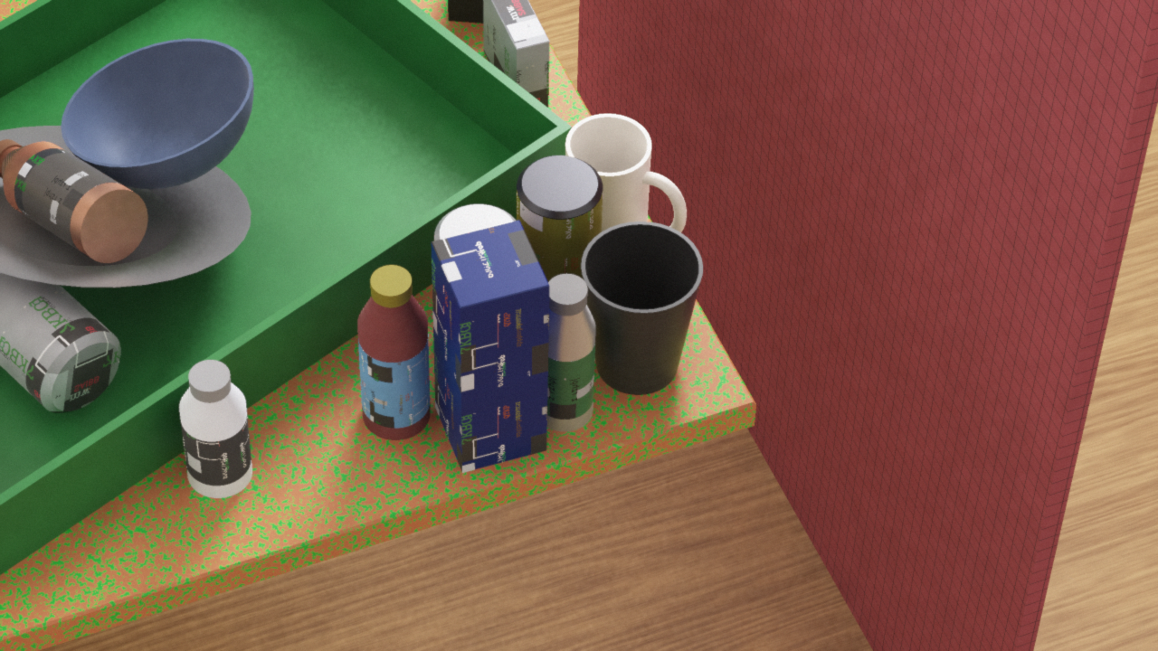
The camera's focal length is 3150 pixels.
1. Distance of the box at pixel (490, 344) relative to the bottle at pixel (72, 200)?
Going straight from the bottle at pixel (72, 200) to the box at pixel (490, 344) covers 1.1 feet.
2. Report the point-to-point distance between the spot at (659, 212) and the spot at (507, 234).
The distance separating the spot at (659, 212) and the spot at (507, 234) is roughly 4.0 feet.
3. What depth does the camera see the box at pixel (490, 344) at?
In this image, the depth of the box at pixel (490, 344) is roughly 7.4 feet.
